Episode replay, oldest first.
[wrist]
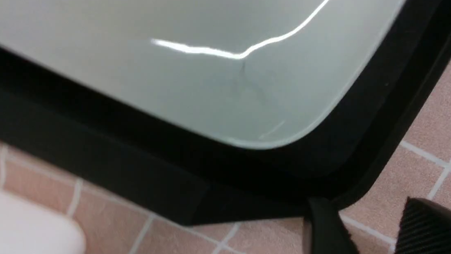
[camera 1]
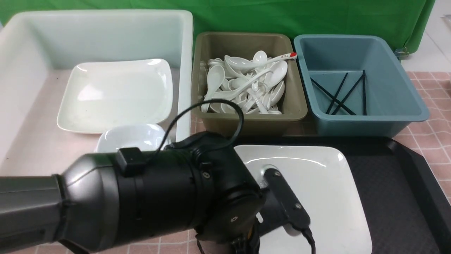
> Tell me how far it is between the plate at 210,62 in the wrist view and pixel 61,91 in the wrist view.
Roughly 7.0 cm in a straight line.
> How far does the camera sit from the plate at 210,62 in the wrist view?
It's about 16.7 cm away.
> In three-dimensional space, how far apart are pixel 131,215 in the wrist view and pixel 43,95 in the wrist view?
Somewhere around 7.2 cm.
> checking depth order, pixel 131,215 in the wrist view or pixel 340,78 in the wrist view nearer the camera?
Pixel 340,78 in the wrist view is closer to the camera.
